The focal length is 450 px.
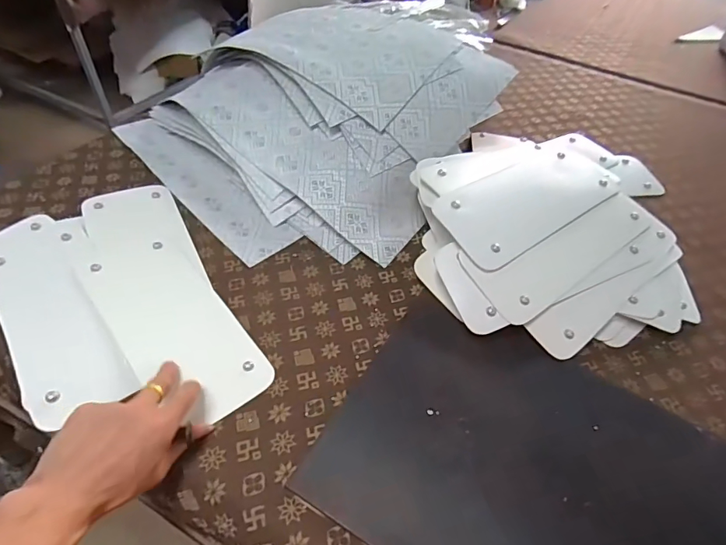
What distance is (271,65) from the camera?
725 mm

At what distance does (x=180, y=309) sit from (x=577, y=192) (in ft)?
1.785

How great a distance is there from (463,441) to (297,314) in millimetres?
247

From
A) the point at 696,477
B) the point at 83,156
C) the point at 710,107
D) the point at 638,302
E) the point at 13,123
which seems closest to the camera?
the point at 696,477

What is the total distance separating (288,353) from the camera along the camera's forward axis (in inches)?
20.91

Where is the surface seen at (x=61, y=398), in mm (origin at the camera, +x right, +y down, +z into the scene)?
(-305, 128, 467)

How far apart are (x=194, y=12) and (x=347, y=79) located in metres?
1.951

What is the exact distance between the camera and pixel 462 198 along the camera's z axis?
0.577 metres

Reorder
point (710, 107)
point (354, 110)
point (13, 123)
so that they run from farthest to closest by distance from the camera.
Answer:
point (13, 123) > point (710, 107) > point (354, 110)

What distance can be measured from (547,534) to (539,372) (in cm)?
16.5

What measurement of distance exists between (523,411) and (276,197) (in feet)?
1.454

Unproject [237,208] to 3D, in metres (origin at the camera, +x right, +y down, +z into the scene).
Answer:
(-0.190, -0.098, 0.691)

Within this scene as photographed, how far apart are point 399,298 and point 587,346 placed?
0.243 metres

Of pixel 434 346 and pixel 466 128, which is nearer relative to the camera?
pixel 434 346

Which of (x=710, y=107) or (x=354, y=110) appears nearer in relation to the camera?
(x=354, y=110)

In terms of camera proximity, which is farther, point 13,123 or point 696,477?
point 13,123

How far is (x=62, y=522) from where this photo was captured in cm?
33.5

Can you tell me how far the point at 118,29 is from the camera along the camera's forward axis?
215.6cm

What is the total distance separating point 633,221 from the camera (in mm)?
604

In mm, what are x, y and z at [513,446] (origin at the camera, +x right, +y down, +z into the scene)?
(157, 182, 463)

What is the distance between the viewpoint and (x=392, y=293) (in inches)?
23.56

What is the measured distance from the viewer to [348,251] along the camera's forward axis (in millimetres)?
640

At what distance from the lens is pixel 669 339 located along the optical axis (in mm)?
564
